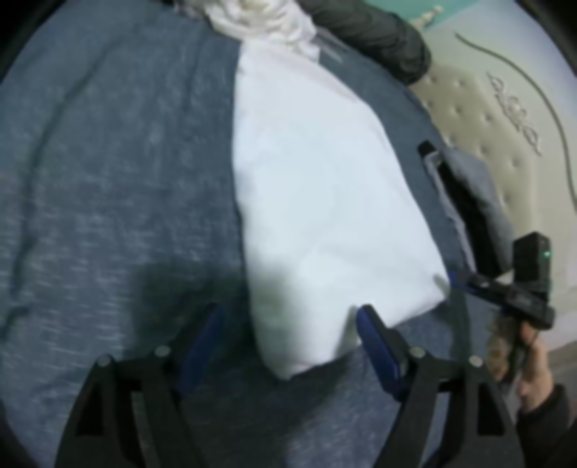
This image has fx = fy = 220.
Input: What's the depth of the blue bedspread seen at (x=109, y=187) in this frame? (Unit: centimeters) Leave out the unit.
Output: 10.0
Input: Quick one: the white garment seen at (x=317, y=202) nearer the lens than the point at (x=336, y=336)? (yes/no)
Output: no
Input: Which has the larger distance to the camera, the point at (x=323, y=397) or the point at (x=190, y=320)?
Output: point at (x=323, y=397)
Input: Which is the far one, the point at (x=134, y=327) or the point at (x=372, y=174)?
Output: point at (x=372, y=174)
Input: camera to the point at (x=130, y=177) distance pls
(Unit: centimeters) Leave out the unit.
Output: 10.9
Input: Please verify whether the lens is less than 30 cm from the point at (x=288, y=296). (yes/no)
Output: yes
